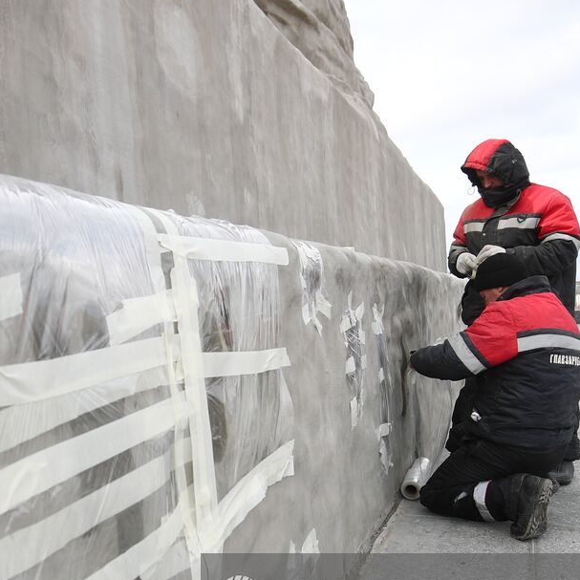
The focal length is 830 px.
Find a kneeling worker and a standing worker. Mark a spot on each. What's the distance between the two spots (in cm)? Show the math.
Kneeling worker: at (508, 400), depth ≈ 352.6 cm
Standing worker: at (514, 235), depth ≈ 416.8 cm
Offset in the image plane ≈ 80.4 cm
Depth offset = 416.8 − 352.6 = 64.2 cm
Total distance = √(offset in the image plane² + depth offset²) = √(80.4² + 64.2²) = 102.9 cm
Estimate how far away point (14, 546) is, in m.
1.333
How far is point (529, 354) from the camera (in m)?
3.546
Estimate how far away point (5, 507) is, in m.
1.317
